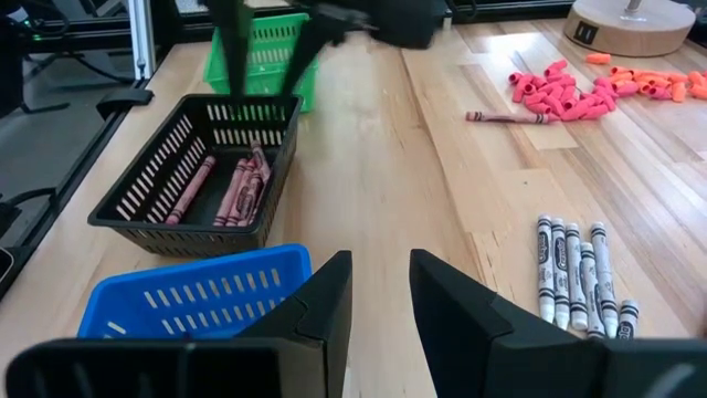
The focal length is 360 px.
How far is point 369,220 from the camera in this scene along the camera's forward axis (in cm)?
28.2

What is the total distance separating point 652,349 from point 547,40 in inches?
22.47

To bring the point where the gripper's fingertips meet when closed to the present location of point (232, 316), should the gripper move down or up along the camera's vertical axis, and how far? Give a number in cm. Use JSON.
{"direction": "down", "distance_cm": 5.1}

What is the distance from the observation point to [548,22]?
536 millimetres

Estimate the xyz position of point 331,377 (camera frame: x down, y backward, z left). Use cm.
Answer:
(3.3, -6.6, 0.4)

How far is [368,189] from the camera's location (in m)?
0.307

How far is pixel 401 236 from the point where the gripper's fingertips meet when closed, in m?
0.164

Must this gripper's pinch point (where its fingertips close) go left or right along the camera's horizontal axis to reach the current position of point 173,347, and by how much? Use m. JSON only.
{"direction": "left", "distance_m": 0.028}

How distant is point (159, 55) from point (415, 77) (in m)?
0.365

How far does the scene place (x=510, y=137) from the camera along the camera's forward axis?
0.348 meters

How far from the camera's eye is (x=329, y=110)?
396 millimetres

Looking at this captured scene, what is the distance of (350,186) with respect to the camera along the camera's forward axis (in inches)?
12.21

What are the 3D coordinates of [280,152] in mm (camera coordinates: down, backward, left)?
(-36, -262, 52)

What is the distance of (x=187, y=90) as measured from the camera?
44.3cm

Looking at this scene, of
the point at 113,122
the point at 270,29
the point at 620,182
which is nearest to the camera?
the point at 620,182

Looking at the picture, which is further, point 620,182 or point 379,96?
point 379,96

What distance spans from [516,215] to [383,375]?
6.37 inches

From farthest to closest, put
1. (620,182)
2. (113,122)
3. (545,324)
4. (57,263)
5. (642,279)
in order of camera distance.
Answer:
(113,122) → (620,182) → (57,263) → (642,279) → (545,324)

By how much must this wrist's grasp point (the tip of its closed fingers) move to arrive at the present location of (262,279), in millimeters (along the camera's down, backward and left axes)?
(26, -95, 61)

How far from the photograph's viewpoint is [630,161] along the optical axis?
318 millimetres

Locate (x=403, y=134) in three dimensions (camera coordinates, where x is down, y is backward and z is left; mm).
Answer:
(-67, -359, -53)

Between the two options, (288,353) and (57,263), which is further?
(57,263)

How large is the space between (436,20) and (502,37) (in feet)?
1.213

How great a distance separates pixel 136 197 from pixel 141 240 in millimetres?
39

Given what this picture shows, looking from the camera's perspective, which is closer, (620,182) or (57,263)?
(57,263)

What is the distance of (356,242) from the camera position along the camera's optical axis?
0.879 feet

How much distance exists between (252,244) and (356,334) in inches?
3.39
